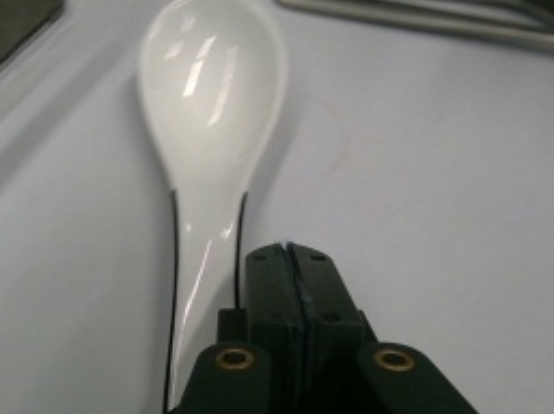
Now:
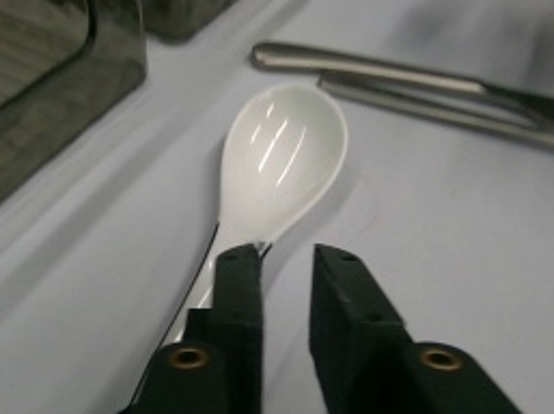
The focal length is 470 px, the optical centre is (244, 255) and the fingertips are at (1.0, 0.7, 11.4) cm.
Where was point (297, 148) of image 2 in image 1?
[230, 74]
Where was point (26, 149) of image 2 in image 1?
out of view
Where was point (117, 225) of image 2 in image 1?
[32, 189]
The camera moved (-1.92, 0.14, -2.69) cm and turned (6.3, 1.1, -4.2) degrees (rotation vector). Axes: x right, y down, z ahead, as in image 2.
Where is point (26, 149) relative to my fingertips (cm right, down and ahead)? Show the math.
In image 1: out of view, so can't triangulate
Estimated depth ~ 15.7 cm
Right of the camera = (x - centre x) * depth / focal length = (26 - 244) * 15.7 / 470 = -7.3 cm
Down from the camera = (y - centre y) * depth / focal length = (149 - 255) * 15.7 / 470 = -3.5 cm
Offset = (right, down, depth) - fingertips = (-7.3, -3.5, 15.7) - (1.0, 0.7, 11.4) = (-8.3, -4.2, 4.3) cm
Between the fingers? no
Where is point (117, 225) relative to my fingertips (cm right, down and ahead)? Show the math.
In image 1: (32, 189)
Lens distortion: small
Without the rotation = (32, 189) rotated by (-6.3, -1.1, 4.2) degrees = (27, 225)
Disparity in x = 27 - 117 = -90 px
Pixels from centre = 27 - 244 = -217 px
Depth = (focal length * move right - pixels from centre * move ahead) / disparity = (470 * (-1.92) - (-217) * (-2.69)) / (-90) = (-902.4 - 583.73) / (-90) = -1486.13 / (-90) = 16.5 cm
Right of the camera = (x - centre x) * depth / focal length = (117 - 244) * 16.5 / 470 = -4.5 cm
Down from the camera = (y - centre y) * depth / focal length = (225 - 255) * 16.5 / 470 = -1.1 cm
Offset = (right, down, depth) - fingertips = (-4.5, -1.1, 16.5) - (1.0, 0.7, 11.4) = (-5.5, -1.8, 5.1) cm
Between the fingers? no
